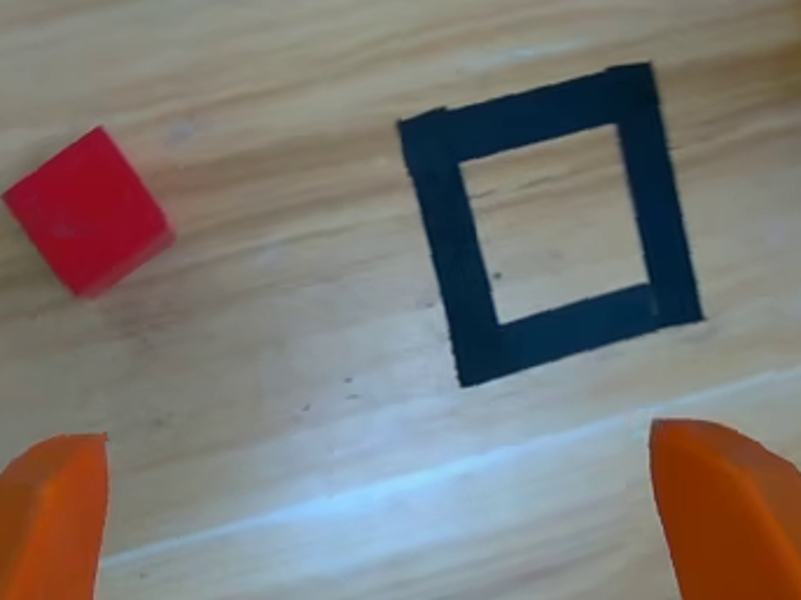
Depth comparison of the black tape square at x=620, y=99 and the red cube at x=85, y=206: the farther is the black tape square.
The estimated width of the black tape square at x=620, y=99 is 3.9 inches.
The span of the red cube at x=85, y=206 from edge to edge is 1.5 inches.
